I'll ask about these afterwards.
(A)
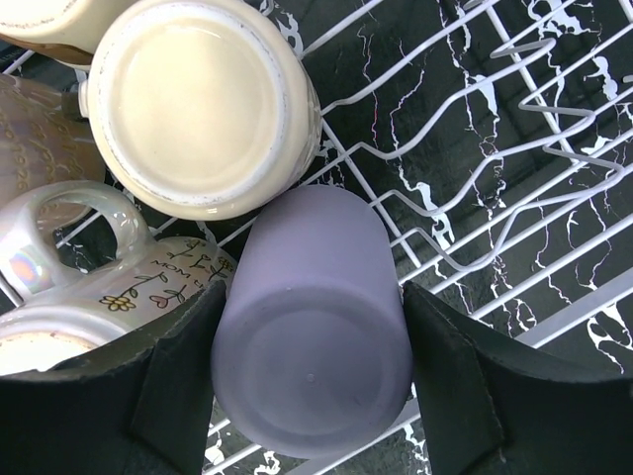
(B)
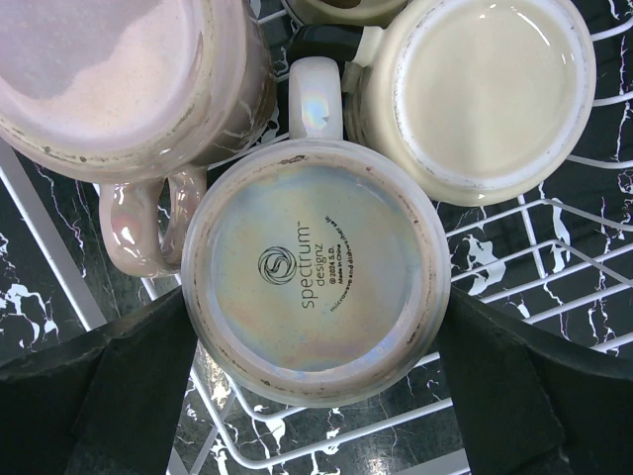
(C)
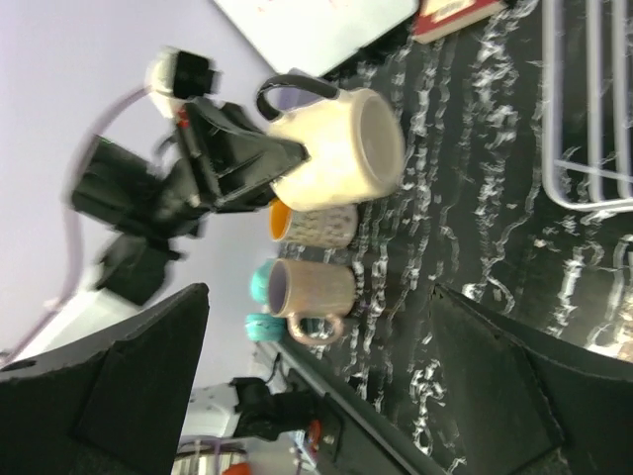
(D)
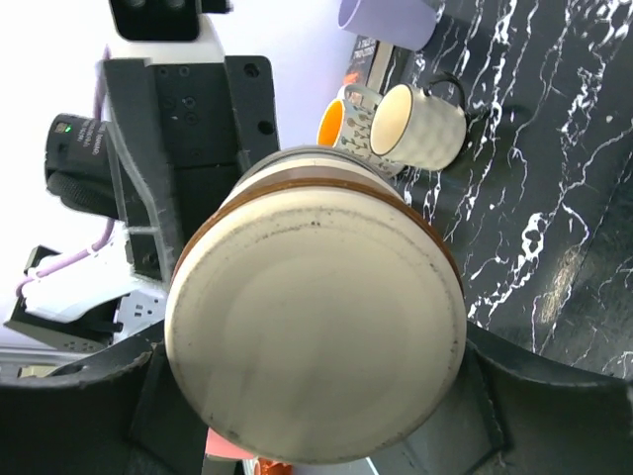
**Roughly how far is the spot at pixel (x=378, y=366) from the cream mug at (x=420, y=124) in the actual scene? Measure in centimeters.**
Roughly 40.2 centimetres.

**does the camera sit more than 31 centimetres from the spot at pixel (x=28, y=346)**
Yes.

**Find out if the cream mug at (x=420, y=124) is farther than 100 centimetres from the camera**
No.

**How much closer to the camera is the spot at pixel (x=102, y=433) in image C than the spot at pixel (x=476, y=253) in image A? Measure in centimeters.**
17.9 centimetres.

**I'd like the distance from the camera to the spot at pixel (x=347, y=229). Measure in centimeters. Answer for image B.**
Roughly 11.8 centimetres.

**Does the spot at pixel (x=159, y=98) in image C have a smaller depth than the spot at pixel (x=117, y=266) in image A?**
No.

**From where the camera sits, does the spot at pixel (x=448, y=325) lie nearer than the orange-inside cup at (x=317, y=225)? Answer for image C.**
Yes.

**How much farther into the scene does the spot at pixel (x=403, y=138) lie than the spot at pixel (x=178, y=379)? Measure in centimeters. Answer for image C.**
Roughly 43.3 centimetres.

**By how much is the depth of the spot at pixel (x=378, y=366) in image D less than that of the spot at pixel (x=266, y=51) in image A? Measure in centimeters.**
6.4 centimetres.

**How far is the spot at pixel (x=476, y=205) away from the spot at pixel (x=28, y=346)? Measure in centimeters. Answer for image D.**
Roughly 86.5 centimetres.

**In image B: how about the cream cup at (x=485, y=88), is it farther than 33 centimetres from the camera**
No.

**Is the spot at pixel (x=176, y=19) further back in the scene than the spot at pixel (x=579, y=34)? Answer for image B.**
No.

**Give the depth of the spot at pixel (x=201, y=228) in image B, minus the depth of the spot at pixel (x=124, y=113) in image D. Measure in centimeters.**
-4.7 centimetres.

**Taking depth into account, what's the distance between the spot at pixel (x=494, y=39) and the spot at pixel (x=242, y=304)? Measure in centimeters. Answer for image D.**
Roughly 49.6 centimetres.

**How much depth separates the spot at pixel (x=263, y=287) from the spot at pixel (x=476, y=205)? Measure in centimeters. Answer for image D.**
Roughly 34.8 centimetres.

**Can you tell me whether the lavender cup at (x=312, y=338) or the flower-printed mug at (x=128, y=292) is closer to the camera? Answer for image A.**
The lavender cup.

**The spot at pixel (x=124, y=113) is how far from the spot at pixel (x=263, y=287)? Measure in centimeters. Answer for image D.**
Roughly 12.9 centimetres.

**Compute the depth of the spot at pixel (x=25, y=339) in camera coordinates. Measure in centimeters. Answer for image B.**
Roughly 26.4 centimetres.

